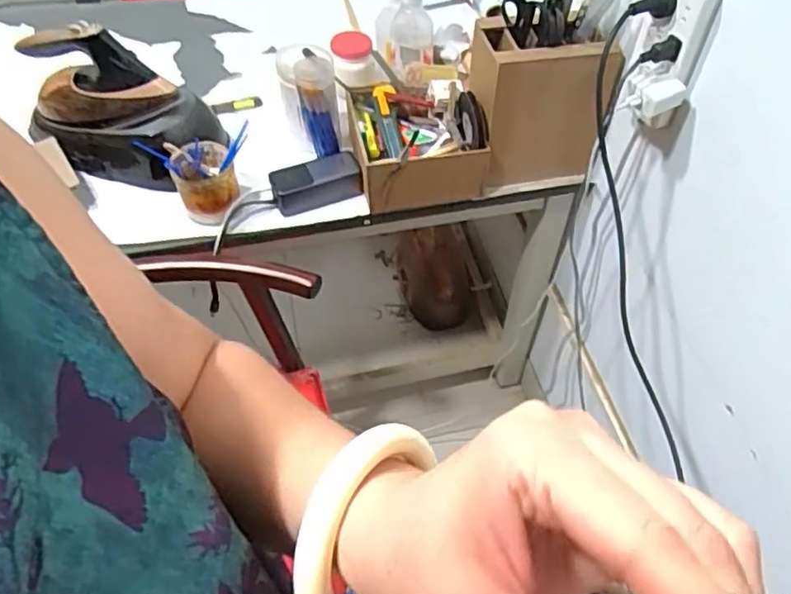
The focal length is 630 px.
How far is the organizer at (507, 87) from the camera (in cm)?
95.9
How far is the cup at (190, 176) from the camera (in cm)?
92.1
